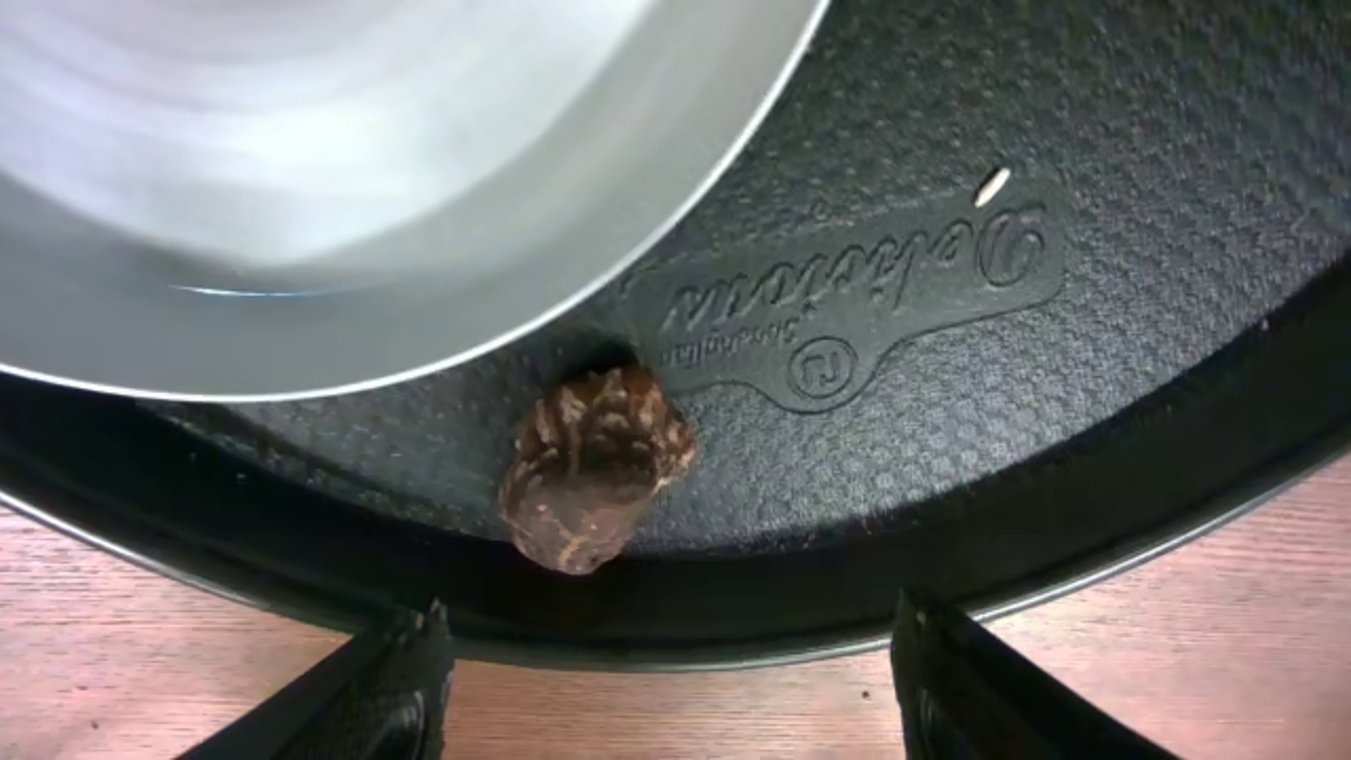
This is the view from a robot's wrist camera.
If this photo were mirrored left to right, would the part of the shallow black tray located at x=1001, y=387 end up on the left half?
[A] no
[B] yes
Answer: [B] yes
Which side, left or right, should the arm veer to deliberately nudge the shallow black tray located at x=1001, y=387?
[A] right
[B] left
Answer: [A] right
